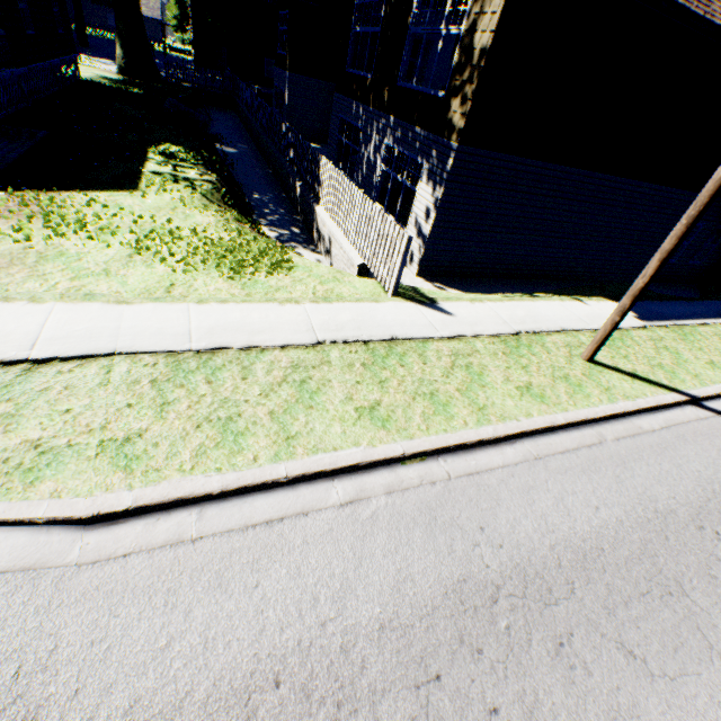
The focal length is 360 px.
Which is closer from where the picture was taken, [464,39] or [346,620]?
[346,620]

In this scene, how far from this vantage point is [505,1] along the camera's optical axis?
7168 mm

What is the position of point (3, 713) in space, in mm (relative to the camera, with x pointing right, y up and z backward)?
(-2117, -2097, -2141)

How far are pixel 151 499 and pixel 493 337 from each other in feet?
19.0

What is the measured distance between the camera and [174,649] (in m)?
2.52

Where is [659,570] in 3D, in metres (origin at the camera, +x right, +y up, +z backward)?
(3.12, -2.19, -3.76)

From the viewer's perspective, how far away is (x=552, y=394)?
562cm

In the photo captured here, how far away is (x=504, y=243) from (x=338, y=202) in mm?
5337

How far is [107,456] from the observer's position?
339 centimetres

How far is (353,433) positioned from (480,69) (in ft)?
27.8

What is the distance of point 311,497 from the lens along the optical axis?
3617 millimetres

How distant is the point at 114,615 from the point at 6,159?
11.5m

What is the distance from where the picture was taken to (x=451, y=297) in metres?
7.59

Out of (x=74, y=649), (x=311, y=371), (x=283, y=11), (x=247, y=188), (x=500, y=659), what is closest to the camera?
(x=74, y=649)

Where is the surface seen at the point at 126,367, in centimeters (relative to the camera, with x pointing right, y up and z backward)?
(-278, -9, -429)

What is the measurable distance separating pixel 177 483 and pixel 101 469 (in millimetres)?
686

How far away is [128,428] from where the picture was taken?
3664 millimetres

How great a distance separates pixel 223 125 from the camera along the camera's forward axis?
23219mm

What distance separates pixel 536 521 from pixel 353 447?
2.15 meters

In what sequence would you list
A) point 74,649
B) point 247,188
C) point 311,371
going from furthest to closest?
point 247,188, point 311,371, point 74,649

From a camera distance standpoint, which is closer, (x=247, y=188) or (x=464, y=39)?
(x=464, y=39)

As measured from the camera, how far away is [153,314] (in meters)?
5.16

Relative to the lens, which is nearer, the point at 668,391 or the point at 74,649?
the point at 74,649
